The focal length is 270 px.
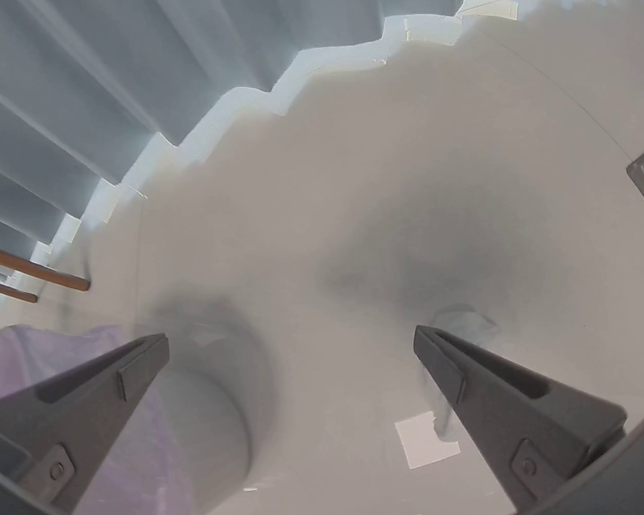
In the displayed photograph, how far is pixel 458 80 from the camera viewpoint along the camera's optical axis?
0.351 meters

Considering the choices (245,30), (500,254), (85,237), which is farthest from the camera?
(85,237)

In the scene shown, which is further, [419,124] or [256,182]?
[256,182]

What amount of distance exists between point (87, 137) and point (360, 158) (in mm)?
537

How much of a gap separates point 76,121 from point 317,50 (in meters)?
0.516

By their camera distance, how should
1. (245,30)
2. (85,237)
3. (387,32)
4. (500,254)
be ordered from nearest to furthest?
(500,254), (245,30), (387,32), (85,237)

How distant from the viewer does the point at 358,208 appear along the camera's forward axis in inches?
13.45

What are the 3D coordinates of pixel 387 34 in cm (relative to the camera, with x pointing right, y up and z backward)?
(14.8, 45.1, -42.9)

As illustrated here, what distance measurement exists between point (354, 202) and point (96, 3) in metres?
0.498

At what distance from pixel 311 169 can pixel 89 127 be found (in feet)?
1.535

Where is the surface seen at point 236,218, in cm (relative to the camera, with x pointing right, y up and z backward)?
(-13.2, 5.8, -39.9)

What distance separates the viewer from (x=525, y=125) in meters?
0.297

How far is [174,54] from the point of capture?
34.8cm

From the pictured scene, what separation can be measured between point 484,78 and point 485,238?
27.7cm

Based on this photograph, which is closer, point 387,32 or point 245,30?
point 245,30

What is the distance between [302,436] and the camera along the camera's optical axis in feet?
0.907

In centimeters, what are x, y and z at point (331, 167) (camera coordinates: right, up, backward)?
(1.6, 13.0, -37.5)

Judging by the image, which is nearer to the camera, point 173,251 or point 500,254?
point 500,254

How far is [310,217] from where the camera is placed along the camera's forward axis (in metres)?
0.359

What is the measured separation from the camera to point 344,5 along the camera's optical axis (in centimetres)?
33.4

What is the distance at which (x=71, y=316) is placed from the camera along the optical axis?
462 millimetres

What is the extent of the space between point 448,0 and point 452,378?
60.7 centimetres

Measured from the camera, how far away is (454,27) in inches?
15.32
